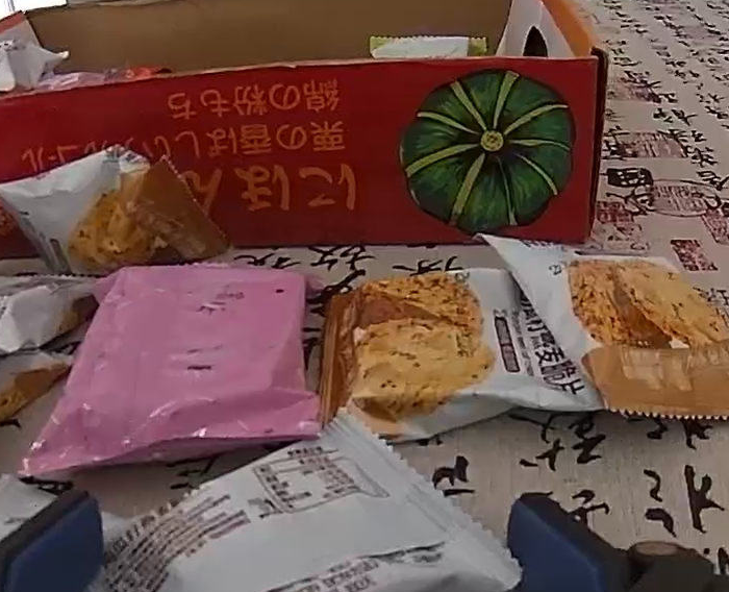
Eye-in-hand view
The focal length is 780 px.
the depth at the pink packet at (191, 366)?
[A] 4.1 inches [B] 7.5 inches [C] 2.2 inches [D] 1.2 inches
B
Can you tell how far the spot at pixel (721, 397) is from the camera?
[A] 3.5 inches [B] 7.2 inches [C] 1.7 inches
B
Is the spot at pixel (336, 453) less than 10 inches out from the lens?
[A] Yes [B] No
A
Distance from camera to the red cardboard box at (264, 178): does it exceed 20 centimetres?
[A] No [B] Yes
B
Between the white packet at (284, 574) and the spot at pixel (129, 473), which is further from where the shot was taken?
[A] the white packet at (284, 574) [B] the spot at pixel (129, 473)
B
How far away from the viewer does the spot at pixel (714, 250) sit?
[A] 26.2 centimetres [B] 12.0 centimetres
A
